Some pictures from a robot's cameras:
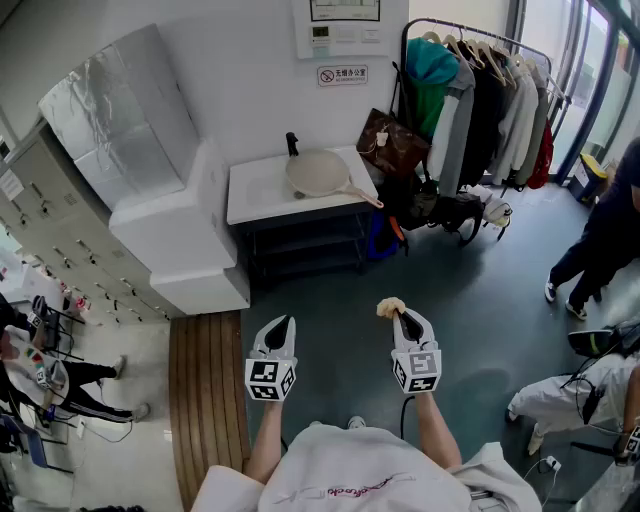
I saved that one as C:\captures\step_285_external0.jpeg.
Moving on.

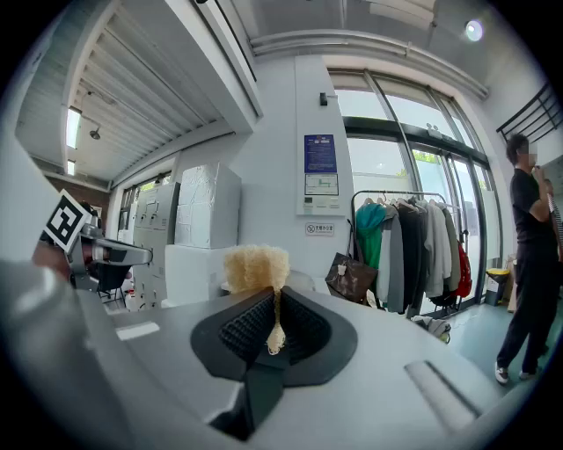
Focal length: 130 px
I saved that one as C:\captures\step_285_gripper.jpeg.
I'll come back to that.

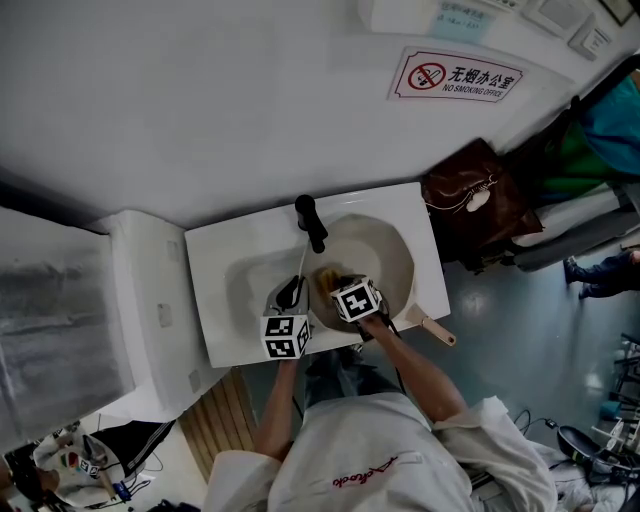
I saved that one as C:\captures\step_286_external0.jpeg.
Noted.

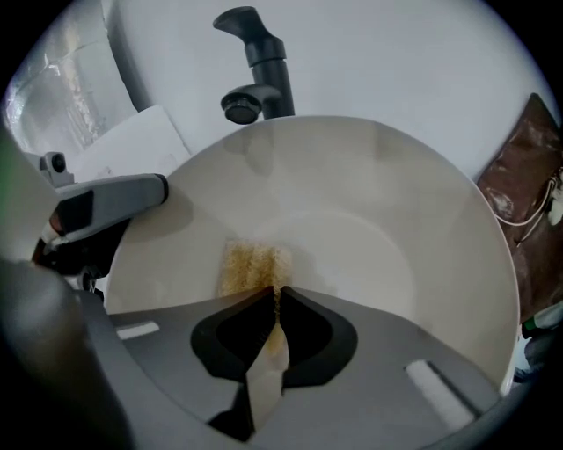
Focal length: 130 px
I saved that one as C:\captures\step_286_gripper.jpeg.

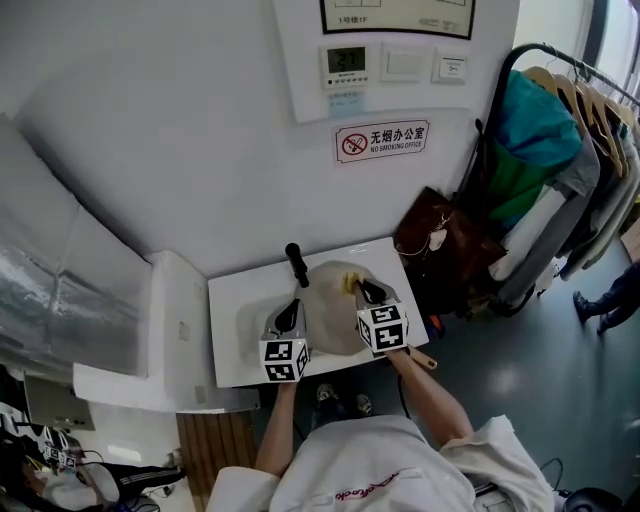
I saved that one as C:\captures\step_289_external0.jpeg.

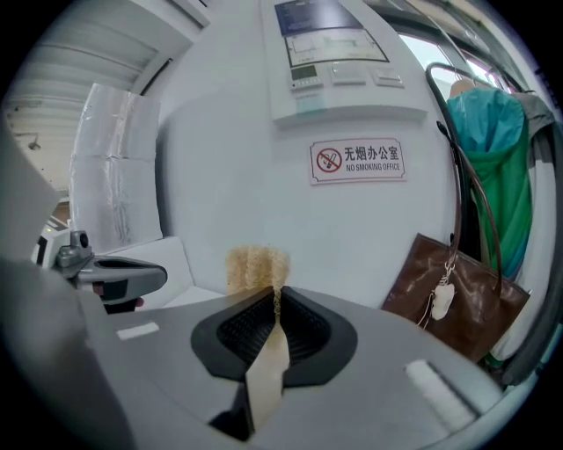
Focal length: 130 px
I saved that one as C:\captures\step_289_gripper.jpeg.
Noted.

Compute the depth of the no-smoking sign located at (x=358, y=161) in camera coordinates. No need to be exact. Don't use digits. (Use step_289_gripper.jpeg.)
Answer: One foot
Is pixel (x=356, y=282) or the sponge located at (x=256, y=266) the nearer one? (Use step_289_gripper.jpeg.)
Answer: The sponge located at (x=256, y=266)
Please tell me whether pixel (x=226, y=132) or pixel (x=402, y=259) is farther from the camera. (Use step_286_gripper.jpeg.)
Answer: Pixel (x=226, y=132)
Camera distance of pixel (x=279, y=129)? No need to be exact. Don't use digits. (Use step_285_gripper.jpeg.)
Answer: Four feet
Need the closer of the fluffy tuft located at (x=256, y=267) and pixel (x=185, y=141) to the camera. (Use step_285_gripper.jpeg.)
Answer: The fluffy tuft located at (x=256, y=267)
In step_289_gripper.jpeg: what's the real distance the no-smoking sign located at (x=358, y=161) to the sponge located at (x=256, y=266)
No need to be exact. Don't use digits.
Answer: One foot
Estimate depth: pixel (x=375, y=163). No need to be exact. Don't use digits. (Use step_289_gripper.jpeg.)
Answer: One foot
